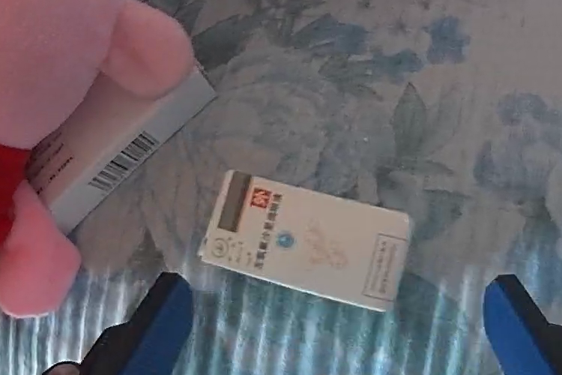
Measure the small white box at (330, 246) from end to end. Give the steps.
Actual size ≈ 5.8 cm
Opposite edges: (211, 216), (404, 265)
Size in the image = √((404 - 211)² + (265 - 216)²) = 199 px
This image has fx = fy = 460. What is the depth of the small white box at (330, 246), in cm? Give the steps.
Depth = focal length × actual size / size in the image = 460 × 5.8 / 199 = 13.4 cm
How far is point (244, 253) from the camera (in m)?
0.13
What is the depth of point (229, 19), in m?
0.19
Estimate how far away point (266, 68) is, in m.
0.18
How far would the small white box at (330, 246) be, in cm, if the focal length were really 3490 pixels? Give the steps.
Depth = focal length × actual size / size in the image = 3490 × 5.8 / 199 = 101.7 cm
